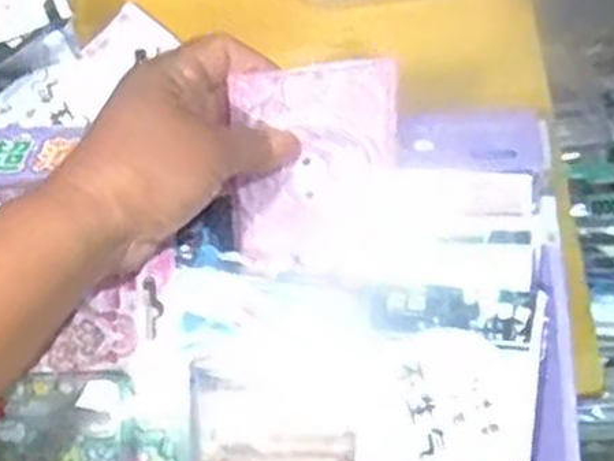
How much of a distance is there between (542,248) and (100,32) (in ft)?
0.993

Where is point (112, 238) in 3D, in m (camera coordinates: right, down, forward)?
(-0.074, 0.003, 0.373)

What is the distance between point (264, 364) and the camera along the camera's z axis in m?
0.477

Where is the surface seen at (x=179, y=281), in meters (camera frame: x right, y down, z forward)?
(-0.061, 0.024, 0.473)

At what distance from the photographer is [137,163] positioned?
15.05 inches

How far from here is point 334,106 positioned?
17.66 inches

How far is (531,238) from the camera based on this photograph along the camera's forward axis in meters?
0.471

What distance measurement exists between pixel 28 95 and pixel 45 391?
0.676ft

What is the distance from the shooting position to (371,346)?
472mm

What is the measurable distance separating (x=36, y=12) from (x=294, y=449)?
280mm

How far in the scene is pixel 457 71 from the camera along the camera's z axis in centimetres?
60.4

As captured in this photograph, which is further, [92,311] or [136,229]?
[92,311]

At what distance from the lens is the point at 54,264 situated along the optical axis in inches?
14.06

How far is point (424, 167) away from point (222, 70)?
11.3 centimetres

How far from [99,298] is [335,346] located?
115 millimetres

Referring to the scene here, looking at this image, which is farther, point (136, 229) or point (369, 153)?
point (369, 153)

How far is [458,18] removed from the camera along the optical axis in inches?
23.50

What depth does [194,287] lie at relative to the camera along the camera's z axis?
18.64 inches

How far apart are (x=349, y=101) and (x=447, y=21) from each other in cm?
17.6

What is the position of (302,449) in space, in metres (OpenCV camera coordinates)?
(-0.002, 0.104, 0.466)
